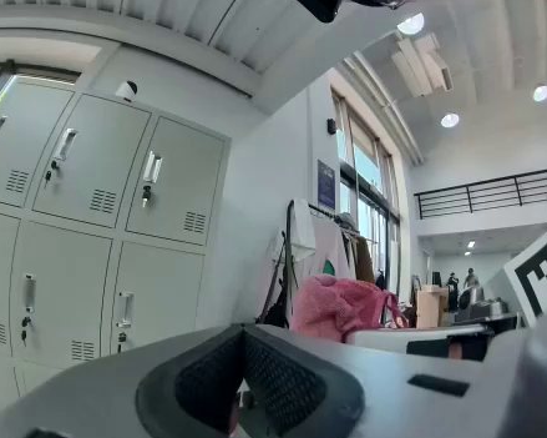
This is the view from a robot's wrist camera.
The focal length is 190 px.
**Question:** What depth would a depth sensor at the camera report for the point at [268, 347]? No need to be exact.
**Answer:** 8 cm

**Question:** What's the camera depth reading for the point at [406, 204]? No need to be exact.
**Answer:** 507 cm

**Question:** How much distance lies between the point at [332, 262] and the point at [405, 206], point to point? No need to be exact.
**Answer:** 536 cm

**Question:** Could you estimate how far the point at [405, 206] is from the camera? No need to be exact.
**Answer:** 508 cm

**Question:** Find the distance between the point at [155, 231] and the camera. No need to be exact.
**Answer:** 49 cm

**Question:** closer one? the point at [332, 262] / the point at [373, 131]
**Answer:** The point at [332, 262]

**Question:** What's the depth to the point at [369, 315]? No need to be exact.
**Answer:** 14 cm

